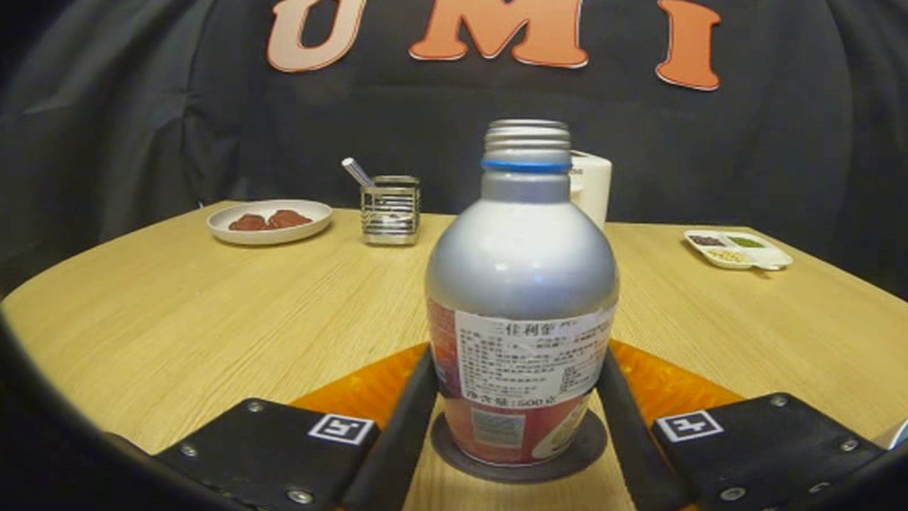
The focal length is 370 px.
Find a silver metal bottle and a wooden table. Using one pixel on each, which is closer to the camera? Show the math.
Silver metal bottle: at (521, 295), depth ~ 9.8 cm
Wooden table: at (200, 329), depth ~ 22.3 cm
Compare the depths: 9.8 < 22.3
Answer: silver metal bottle
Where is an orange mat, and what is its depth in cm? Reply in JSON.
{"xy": [360, 394], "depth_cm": 9.9}
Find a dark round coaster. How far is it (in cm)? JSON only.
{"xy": [452, 459], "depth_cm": 14.8}
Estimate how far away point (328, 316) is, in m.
0.29
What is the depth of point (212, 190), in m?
0.79
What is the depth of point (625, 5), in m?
0.66
